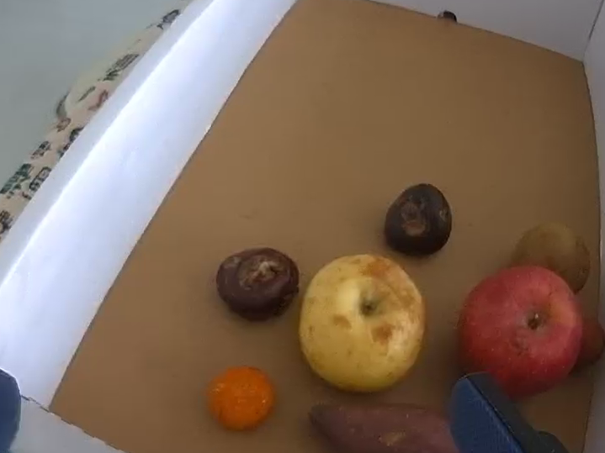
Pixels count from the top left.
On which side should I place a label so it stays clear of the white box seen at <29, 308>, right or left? right
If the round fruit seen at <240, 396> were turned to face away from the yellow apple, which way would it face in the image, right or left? left
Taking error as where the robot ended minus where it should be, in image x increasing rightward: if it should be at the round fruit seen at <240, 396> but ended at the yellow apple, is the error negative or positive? positive
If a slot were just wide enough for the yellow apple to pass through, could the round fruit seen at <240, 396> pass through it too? yes
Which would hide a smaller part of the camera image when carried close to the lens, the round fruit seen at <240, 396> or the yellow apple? the round fruit
